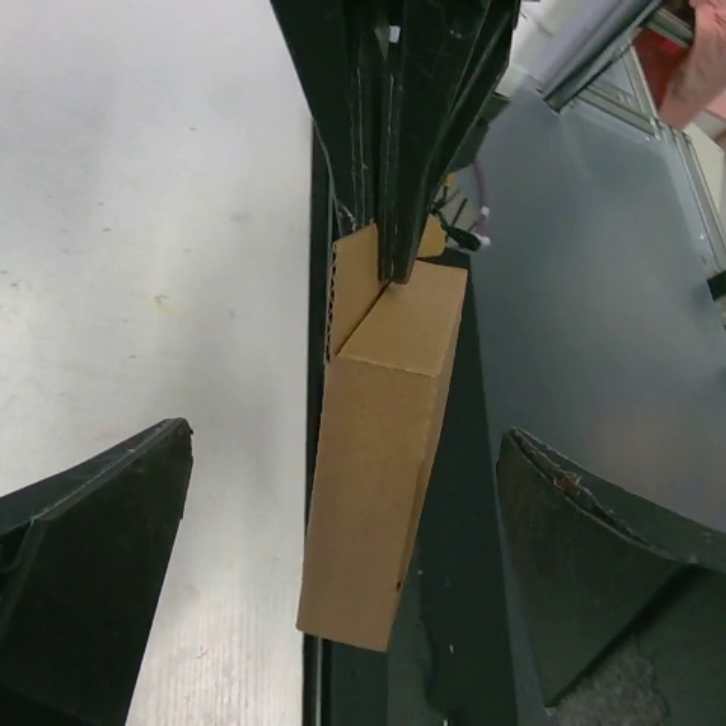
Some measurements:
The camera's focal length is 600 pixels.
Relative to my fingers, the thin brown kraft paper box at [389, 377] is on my right.
